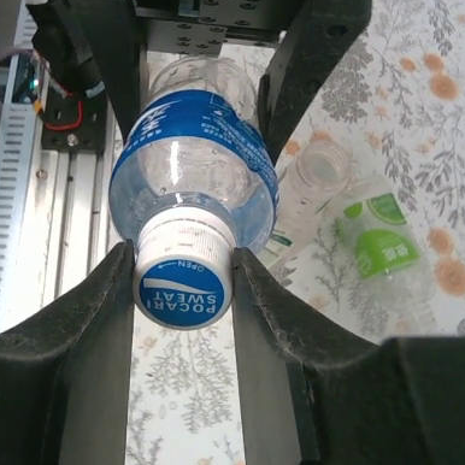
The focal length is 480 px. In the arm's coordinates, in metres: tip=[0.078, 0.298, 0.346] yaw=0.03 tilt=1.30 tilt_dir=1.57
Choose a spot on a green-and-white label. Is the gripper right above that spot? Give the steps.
Green-and-white label: pixel (384, 252)
Going straight down, the gripper lands at: (185, 256)
Error right in the picture ≈ 0.224 m
Error up in the picture ≈ 0.099 m
Picture right, in the arm's axes = (cos(yaw), sin(yaw)) = (cos(0.03), sin(0.03)) = (1.000, 0.030)
Picture up, in the arm's axes = (-sin(yaw), cos(yaw)) = (-0.030, 1.000)
Move = error right × picture right + error up × picture up = 0.224 × (1.000, 0.030) + 0.099 × (-0.030, 1.000) = (0.221, 0.106) m
Target = tip + move = (0.078, 0.298) + (0.221, 0.106) = (0.299, 0.404) m
Distance to move = √(0.221² + 0.106²) = 0.245 m
Lined up (within 0.02 m)? 0.245 ≥ 0.02, so no
